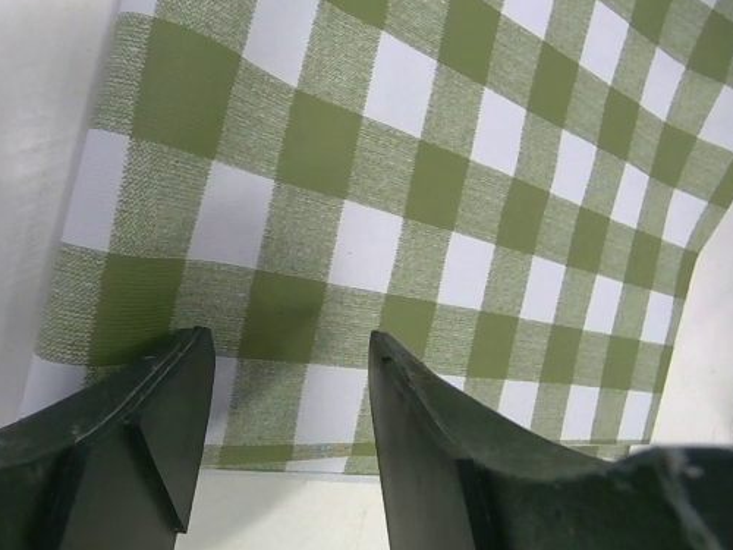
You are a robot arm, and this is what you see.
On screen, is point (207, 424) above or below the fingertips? Below
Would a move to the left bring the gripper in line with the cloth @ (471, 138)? No
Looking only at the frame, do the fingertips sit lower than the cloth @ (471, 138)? Yes
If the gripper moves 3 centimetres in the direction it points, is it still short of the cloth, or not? Yes
